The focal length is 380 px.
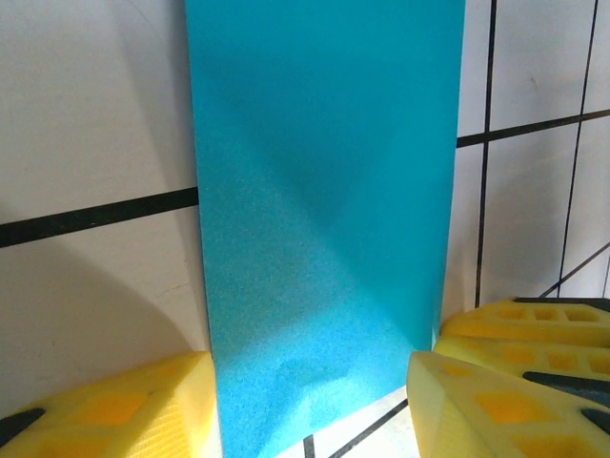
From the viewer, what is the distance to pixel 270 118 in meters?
0.091

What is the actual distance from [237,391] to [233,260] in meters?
0.037

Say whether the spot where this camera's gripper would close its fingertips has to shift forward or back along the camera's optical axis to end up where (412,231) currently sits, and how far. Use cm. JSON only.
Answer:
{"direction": "forward", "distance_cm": 3.9}

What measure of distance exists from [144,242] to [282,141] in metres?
0.040

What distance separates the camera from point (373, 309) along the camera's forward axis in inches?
5.01

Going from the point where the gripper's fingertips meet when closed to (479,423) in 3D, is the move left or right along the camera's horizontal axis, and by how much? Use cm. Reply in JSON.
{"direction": "right", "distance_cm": 2.7}

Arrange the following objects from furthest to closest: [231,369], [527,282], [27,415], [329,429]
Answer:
[527,282], [329,429], [231,369], [27,415]

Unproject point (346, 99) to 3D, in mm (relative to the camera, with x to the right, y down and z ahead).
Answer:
(12, -36, 103)

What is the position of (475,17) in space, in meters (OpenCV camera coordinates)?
(0.061, -0.075, 0.132)

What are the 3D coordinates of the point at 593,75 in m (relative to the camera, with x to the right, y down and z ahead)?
(0.159, -0.085, 0.205)

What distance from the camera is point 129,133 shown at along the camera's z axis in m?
0.073

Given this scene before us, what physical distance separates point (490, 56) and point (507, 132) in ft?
0.114

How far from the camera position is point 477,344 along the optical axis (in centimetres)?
13.7

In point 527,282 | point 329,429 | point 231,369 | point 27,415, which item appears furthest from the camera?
point 527,282

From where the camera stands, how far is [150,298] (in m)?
0.082

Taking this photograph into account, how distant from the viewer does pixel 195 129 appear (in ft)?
0.262

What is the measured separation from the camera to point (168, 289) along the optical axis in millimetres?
84

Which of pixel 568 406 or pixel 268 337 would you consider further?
pixel 268 337

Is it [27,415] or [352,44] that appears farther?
[352,44]

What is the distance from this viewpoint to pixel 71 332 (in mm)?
73

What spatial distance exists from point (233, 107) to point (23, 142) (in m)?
0.040

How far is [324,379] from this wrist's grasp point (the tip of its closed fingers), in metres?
0.030

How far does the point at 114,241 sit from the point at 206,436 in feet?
0.169

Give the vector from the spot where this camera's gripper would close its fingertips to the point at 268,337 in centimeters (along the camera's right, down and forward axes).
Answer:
(-1.1, -0.5, 0.9)

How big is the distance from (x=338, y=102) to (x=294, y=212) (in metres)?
0.032

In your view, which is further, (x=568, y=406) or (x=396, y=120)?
(x=396, y=120)

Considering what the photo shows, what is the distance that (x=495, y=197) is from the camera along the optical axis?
16.5cm
